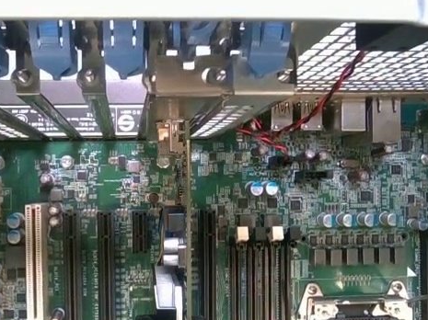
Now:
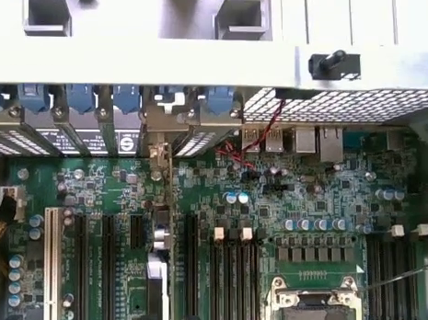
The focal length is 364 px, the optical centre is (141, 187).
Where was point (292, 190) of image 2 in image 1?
[330, 178]
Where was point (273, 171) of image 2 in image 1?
[310, 155]
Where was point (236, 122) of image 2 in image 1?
[285, 90]
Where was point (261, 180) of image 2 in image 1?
[293, 166]
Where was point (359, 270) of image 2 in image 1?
[410, 274]
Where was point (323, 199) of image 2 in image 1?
[368, 188]
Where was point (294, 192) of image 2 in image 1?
[333, 180]
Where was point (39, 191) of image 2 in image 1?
[18, 184]
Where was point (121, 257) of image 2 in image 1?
[121, 262]
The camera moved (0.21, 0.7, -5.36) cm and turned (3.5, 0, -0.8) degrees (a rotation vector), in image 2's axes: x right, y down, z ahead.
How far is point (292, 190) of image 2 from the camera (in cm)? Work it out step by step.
Same point in image 1: (330, 178)
Lens distortion: small
With the camera's turn undone = (330, 178) rotated by (-3.5, 0, 0.8) degrees = (330, 203)
Shift in x = 330 - 292 = 38 px
Pixels from centre = 330 - 141 = 189 px
Depth = (focal length * move right - pixels from centre * move ahead) / shift = (364 * 0.21 - 189 * (-5.36)) / 38 = (76.44 - (-1013.04)) / 38 = 1089.48 / 38 = 28.7 cm
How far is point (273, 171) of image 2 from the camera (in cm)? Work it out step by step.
Same point in image 1: (310, 155)
Lens distortion: small
With the camera's turn undone = (310, 155) rotated by (-3.5, 0, 0.8) degrees = (310, 180)
Shift in x = 310 - 273 = 37 px
Pixels from centre = 310 - 141 = 169 px
Depth = (focal length * move right - pixels from centre * move ahead) / shift = (364 * 0.21 - 169 * (-5.36)) / 37 = (76.44 - (-905.84)) / 37 = 982.28 / 37 = 26.5 cm
